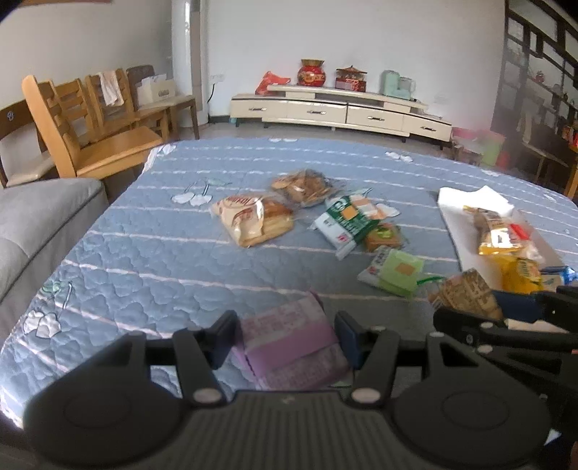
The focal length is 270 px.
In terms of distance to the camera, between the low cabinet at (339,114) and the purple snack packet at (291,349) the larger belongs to the low cabinet.
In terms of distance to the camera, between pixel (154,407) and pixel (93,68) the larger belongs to pixel (93,68).
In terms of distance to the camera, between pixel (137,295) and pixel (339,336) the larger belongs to pixel (137,295).
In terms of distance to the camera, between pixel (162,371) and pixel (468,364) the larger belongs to pixel (162,371).
